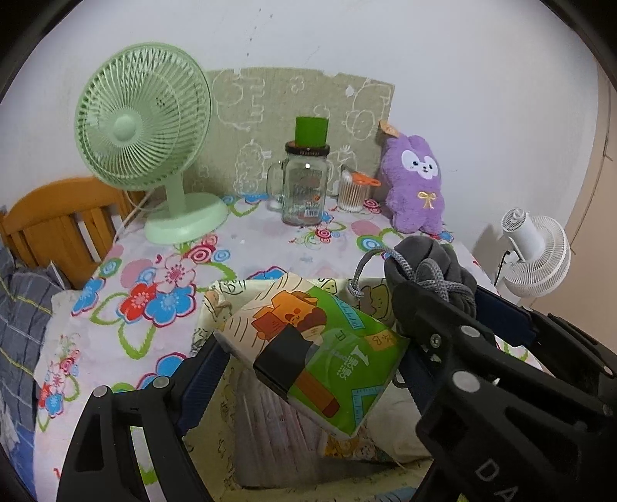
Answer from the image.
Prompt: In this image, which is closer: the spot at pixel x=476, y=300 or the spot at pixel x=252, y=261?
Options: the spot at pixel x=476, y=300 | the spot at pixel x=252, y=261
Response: the spot at pixel x=476, y=300

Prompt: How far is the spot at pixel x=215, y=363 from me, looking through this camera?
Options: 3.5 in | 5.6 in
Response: 3.5 in

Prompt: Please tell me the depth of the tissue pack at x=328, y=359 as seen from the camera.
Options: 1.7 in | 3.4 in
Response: 3.4 in

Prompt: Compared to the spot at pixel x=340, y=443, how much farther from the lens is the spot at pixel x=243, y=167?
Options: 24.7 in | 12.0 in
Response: 12.0 in

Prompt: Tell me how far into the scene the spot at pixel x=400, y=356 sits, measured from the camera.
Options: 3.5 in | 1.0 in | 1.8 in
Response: 3.5 in

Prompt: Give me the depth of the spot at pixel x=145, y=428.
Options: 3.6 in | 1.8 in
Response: 1.8 in

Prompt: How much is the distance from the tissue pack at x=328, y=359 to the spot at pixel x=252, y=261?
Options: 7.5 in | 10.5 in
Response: 10.5 in

